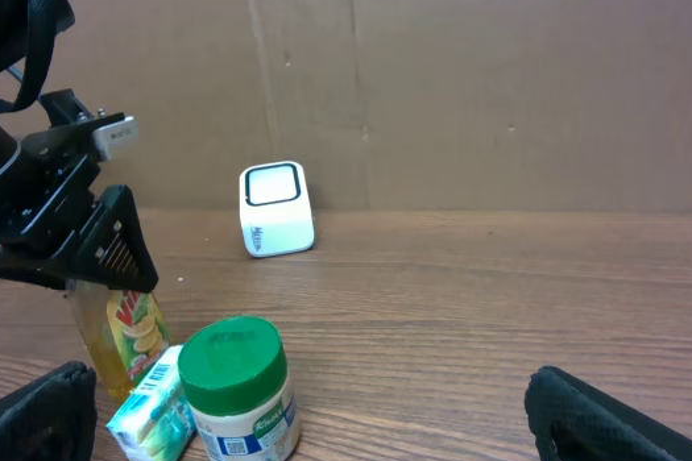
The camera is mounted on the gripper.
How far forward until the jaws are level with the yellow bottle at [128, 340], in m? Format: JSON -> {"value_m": 0.175}
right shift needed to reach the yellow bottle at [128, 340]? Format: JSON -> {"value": false}
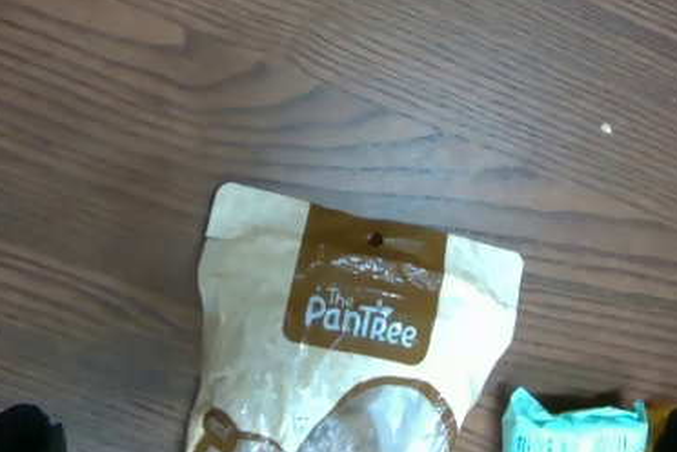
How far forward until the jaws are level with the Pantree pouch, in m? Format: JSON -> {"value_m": 0.140}
